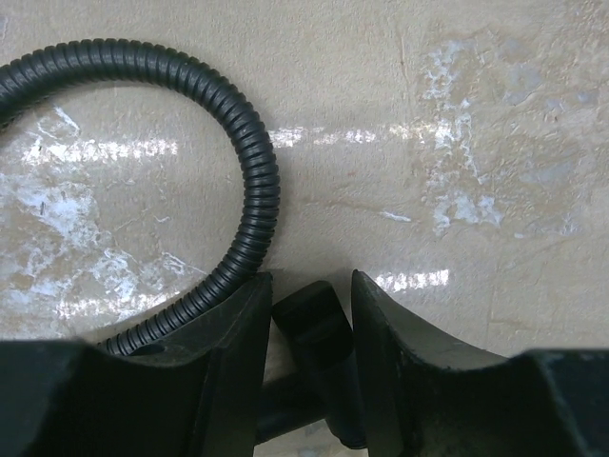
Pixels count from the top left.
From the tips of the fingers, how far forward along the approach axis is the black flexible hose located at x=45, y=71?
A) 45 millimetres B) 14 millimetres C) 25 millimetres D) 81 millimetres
A) 45 millimetres
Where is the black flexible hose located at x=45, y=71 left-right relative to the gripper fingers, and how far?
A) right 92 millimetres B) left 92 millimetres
B) left 92 millimetres
